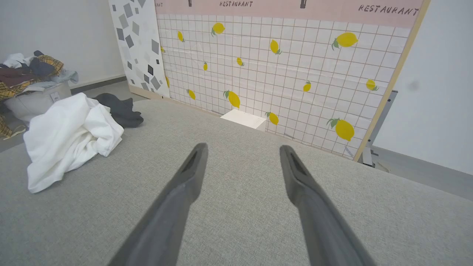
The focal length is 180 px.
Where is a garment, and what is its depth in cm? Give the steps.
Position in the image: (66, 140)
Endpoints: (49, 108), (80, 166)
Size in the image = √((80 − 49)² + (166 − 108)²) = 66 px
Actual size ≈ 12.1 cm
Distance from the camera = focal length × actual size / size in the image = 180 × 12.1 / 66 = 33.0 cm
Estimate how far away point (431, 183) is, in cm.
81.5
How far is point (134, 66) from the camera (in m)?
1.441
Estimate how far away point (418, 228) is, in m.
0.243
